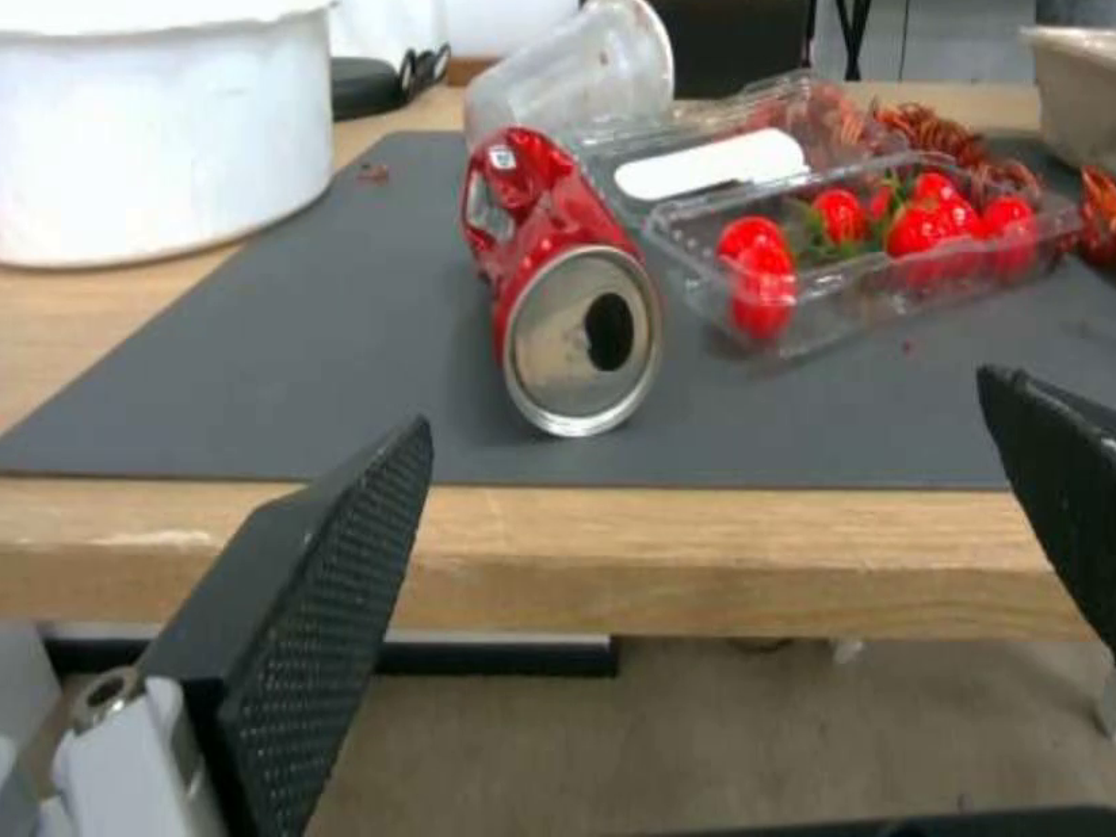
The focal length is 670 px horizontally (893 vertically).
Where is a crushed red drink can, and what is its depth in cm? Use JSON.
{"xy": [576, 306], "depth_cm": 21.2}
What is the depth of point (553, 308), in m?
0.21
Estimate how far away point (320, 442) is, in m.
0.23
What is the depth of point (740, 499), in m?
0.20
